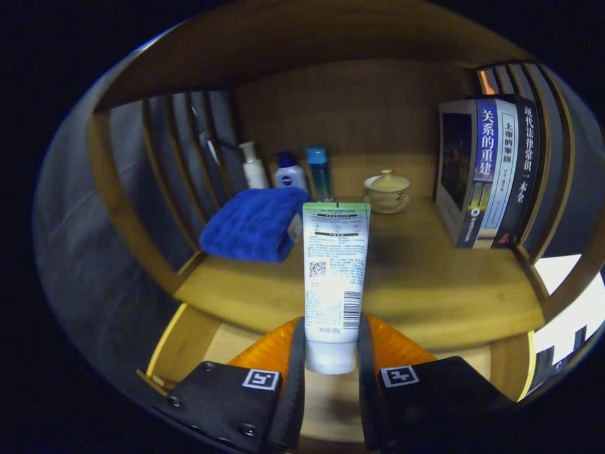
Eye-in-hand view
Operator: Which is the more distant of the shelf board located at 426,284 and the folded blue towel located at 253,224?
(A) the shelf board
(B) the folded blue towel
Robot: B
Operator: Can you tell if the spot at pixel 456,278 is closer to the camera than the lidded teacup located at 387,190?
(A) No
(B) Yes
Robot: B
Operator: Who is nearer to the camera, the spot at pixel 393,138 or the spot at pixel 497,167?
(A) the spot at pixel 497,167
(B) the spot at pixel 393,138
Robot: A
Operator: Which one is more in the foreground, the spot at pixel 278,127 or the spot at pixel 264,241?
(A) the spot at pixel 264,241
(B) the spot at pixel 278,127
Robot: A
